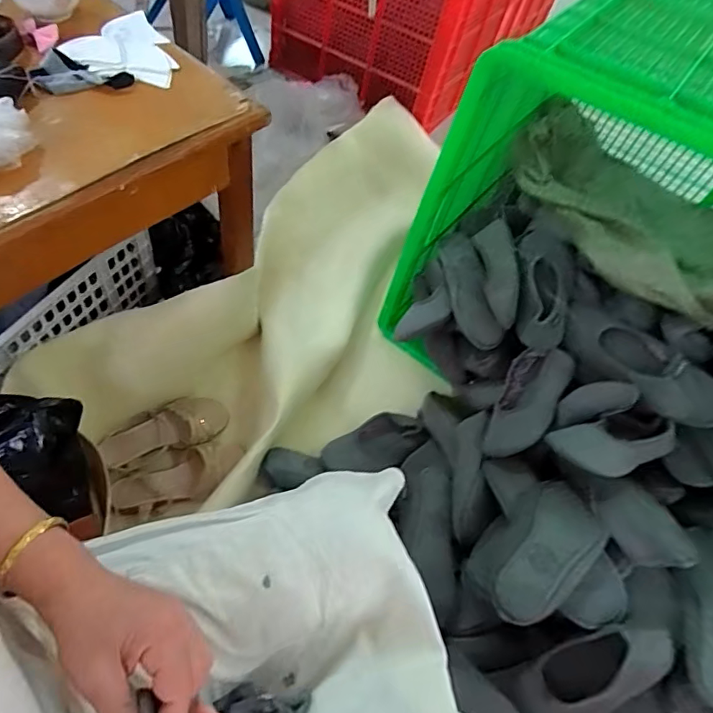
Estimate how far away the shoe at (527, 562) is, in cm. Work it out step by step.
Edges: (580, 498), (484, 600)
Physical span across the view ≈ 19.5 cm
Span in the image = √((580 − 484)² + (600 − 498)²) = 140 px
Focal length ≈ 510 px
Distance from the camera = focal length × physical span ÷ span in the image = 510 × 19.5 ÷ 140 = 71.0 cm
